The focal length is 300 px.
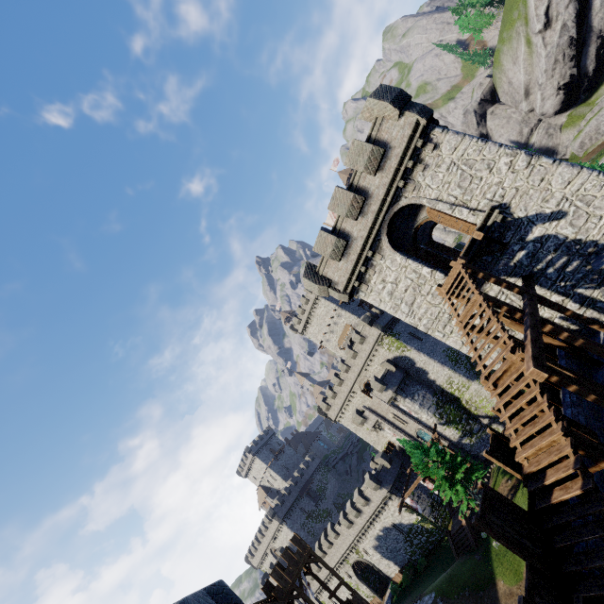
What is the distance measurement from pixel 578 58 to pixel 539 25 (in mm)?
8772

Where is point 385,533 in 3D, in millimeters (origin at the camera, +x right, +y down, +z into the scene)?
(12558, 34835, 45406)

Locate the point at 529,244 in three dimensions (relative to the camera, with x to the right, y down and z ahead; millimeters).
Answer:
(10642, -2666, 14102)

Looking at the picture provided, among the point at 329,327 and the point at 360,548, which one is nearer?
the point at 360,548

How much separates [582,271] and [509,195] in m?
4.60

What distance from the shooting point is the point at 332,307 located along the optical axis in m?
62.0

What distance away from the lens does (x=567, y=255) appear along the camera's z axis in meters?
13.5

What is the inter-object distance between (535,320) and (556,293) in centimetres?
567

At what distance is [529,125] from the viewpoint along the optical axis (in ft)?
204

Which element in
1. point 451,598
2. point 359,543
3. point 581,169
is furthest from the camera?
point 359,543

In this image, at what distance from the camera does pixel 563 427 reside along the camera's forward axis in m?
7.25

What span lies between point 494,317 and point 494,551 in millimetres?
29260

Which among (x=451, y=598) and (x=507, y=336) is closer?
(x=507, y=336)

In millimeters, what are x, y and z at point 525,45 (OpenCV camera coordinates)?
(39378, -45206, 53281)

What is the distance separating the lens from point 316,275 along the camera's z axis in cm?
1923

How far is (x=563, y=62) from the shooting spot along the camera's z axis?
50656 mm

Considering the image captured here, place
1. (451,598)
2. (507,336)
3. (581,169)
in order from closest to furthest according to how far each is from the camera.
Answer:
(507,336), (581,169), (451,598)

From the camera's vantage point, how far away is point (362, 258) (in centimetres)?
1773

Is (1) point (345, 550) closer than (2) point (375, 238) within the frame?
No

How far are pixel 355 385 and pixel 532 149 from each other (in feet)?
201

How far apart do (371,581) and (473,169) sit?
6386 centimetres

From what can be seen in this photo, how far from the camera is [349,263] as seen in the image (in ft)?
59.5

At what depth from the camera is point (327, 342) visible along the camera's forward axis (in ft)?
211
